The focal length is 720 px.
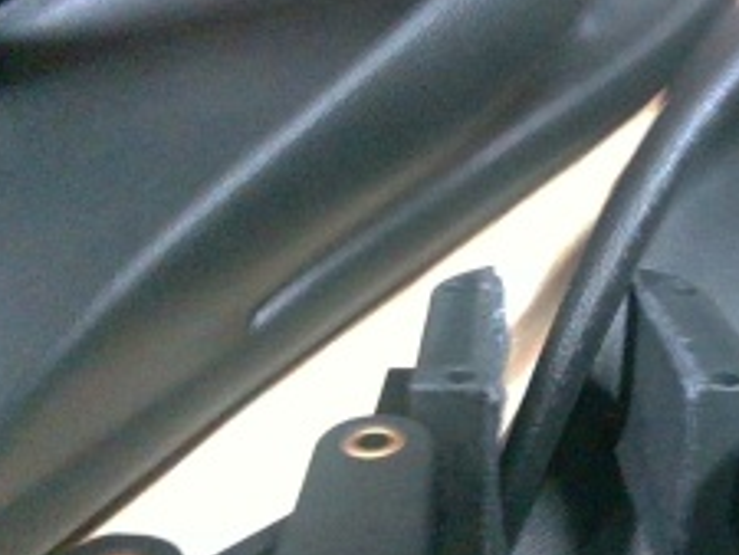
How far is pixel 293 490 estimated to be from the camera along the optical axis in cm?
13.7

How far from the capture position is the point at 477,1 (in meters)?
0.125

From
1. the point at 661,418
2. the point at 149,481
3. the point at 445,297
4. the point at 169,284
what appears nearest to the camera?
the point at 661,418

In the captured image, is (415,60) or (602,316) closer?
(602,316)

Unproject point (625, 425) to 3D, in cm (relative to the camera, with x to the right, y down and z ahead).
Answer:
(3.6, 2.1, 9.6)

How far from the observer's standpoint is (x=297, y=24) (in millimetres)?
176

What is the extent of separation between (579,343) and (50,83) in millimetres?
137

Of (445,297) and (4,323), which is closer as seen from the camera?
(445,297)

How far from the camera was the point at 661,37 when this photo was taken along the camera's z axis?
16.1cm

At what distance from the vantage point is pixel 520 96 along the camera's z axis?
147 mm

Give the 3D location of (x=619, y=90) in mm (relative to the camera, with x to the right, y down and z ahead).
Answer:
(57, -43, 158)

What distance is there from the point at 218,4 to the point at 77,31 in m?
0.032

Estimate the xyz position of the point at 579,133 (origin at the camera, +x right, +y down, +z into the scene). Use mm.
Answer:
(47, -33, 156)

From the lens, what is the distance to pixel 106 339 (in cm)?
12.1

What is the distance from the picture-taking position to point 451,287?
0.345 feet

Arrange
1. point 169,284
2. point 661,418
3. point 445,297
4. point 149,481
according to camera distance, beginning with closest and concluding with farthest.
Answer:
point 661,418 → point 445,297 → point 169,284 → point 149,481

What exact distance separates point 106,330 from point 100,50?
0.085 metres

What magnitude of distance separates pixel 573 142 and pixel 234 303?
81 millimetres

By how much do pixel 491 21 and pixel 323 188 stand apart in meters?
0.042

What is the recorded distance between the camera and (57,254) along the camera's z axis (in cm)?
15.6

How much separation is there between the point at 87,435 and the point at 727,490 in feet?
0.337

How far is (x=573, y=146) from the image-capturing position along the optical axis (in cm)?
15.7

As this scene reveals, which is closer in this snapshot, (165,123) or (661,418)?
(661,418)
